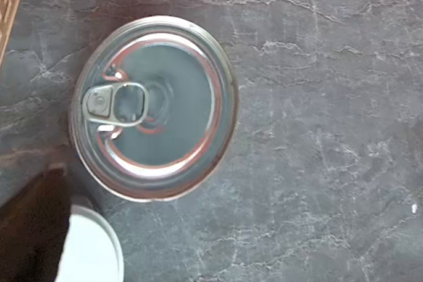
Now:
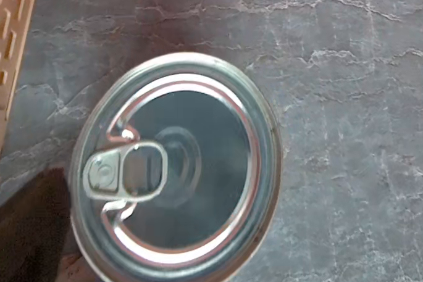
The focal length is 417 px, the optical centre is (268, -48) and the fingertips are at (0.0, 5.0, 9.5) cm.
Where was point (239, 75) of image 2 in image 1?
[209, 39]
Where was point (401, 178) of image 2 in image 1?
[332, 153]
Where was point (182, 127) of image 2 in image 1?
[161, 75]
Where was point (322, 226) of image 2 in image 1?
[264, 188]
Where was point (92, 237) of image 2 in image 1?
[88, 151]
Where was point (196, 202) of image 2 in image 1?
[168, 133]
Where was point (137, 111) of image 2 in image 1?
[126, 58]
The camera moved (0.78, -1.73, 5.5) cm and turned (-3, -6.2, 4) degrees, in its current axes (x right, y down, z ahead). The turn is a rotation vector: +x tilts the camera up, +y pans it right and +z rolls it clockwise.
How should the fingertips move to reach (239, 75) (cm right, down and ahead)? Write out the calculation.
Same point in image 1: (209, 39)
Lens distortion: small
Corrected for the turn = (209, 39) rotated by (3, 6.2, -4) degrees = (260, 18)
Disparity in y = 18 - 75 = -57 px
Pixels from centre = 18 - (-48) = 66 px
Depth = (focal length × move down - pixels from centre × move ahead) / disparity = (417 × (-1.73) - 66 × 5.5) / (-57) = (-721.41 - 363) / (-57) = -1084.41 / (-57) = 19.0 cm
Right of the camera ≈ -1.3 cm
Down from the camera ≈ 5.2 cm
From the fingertips = (right, down, depth) - fingertips = (-1.3, 5.2, 19.0) - (0.0, 5.0, 9.5) = (-1.3, 0.2, 9.5) cm
Between the fingers? no
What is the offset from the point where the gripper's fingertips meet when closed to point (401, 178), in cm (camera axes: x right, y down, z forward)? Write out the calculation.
Same point in image 1: (332, 153)
Lens distortion: small
Corrected for the turn = (332, 153) rotated by (3, 6.2, -4) degrees = (390, 125)
Disparity in y = 125 - 178 = -53 px
Pixels from centre = 125 - (-48) = 173 px
Depth = (focal length × move down - pixels from centre × move ahead) / disparity = (417 × (-1.73) - 173 × 5.5) / (-53) = (-721.41 - 951.5) / (-53) = -1672.91 / (-53) = 31.6 cm
Right of the camera ≈ 10.0 cm
Down from the camera ≈ 16.1 cm
From the fingertips = (right, down, depth) - fingertips = (10.0, 16.1, 31.6) - (0.0, 5.0, 9.5) = (10.0, 11.1, 22.1) cm
Between the fingers? no
